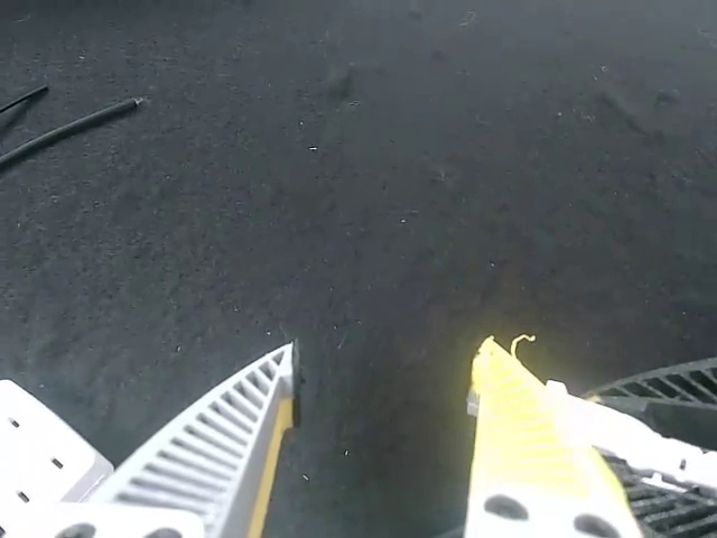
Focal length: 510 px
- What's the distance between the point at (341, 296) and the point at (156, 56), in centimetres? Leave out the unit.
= 18.7
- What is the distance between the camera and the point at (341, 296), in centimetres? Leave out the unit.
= 22.1
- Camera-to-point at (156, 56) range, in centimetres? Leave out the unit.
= 29.6
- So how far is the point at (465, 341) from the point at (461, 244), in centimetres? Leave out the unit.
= 4.9
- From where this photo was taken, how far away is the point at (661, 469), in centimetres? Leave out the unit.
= 11.0
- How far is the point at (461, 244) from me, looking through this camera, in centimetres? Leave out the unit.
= 23.8
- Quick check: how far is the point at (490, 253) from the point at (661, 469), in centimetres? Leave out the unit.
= 13.5
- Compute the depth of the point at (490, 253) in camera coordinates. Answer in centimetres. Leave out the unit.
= 23.6
